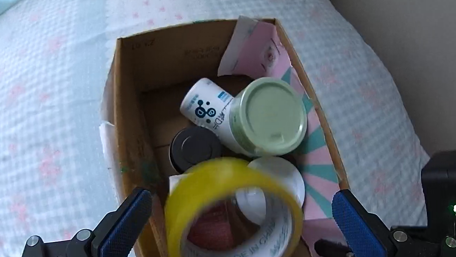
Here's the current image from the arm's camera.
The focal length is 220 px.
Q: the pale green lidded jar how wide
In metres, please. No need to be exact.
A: A grasp on the pale green lidded jar requires a jaw opening of about 0.07 m.
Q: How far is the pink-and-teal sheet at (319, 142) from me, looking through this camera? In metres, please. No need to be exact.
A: The depth at the pink-and-teal sheet is 0.19 m.
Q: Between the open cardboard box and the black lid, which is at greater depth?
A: Ranking the open cardboard box and the black lid by depth, the farther comes out as the black lid.
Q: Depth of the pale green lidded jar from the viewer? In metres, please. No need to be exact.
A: The z-distance from the camera to the pale green lidded jar is 0.19 m.
